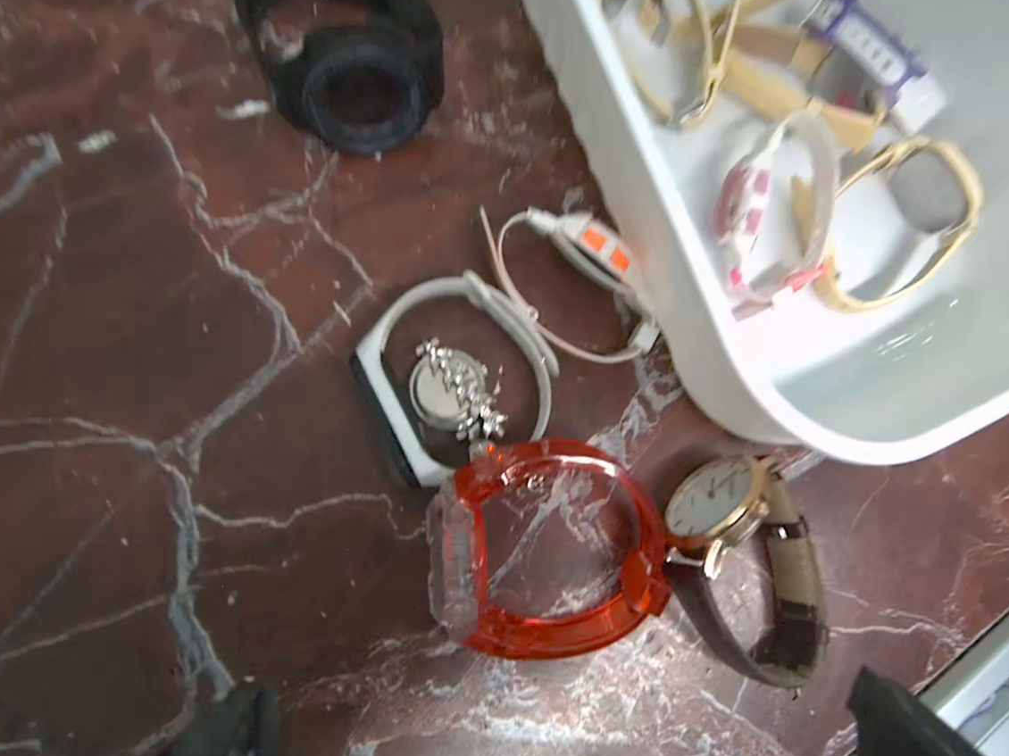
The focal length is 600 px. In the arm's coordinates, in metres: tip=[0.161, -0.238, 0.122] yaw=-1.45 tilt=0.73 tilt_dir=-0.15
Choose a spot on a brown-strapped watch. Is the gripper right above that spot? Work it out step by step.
Brown-strapped watch: pixel (727, 504)
Spot straight below the gripper: (491, 613)
Gap right in the image ≈ 0.074 m
Gap up in the image ≈ 0.030 m
Image right, in the arm's axes = (cos(yaw), sin(yaw)) = (cos(-1.45), sin(-1.45)) = (0.121, -0.993)
Image up, in the arm's axes = (-sin(yaw), cos(yaw)) = (0.993, 0.121)
Move = gap right · image right + gap up · image up = 0.074 · (0.121, -0.993) + 0.030 · (0.993, 0.121) = (0.039, -0.070) m
Target = tip + move = (0.161, -0.238) + (0.039, -0.070) = (0.200, -0.308) m
Length of the move = √(0.039² + (-0.070)²) = 0.080 m
Lined up (within 0.02 m)? 0.080 ≥ 0.02, so no
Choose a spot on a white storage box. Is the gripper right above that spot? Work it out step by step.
White storage box: pixel (881, 385)
Spot straight below the gripper: (491, 613)
Gap right in the image ≈ 0.146 m
Gap up in the image ≈ 0.072 m
Image right, in the arm's axes = (cos(yaw), sin(yaw)) = (cos(-1.45), sin(-1.45)) = (0.121, -0.993)
Image up, in the arm's axes = (-sin(yaw), cos(yaw)) = (0.993, 0.121)
Move = gap right · image right + gap up · image up = 0.146 · (0.121, -0.993) + 0.072 · (0.993, 0.121) = (0.089, -0.136) m
Target = tip + move = (0.161, -0.238) + (0.089, -0.136) = (0.250, -0.374) m
Length of the move = √(0.089² + (-0.136)²) = 0.163 m
Lined up (within 0.02 m)? 0.163 ≥ 0.02, so no
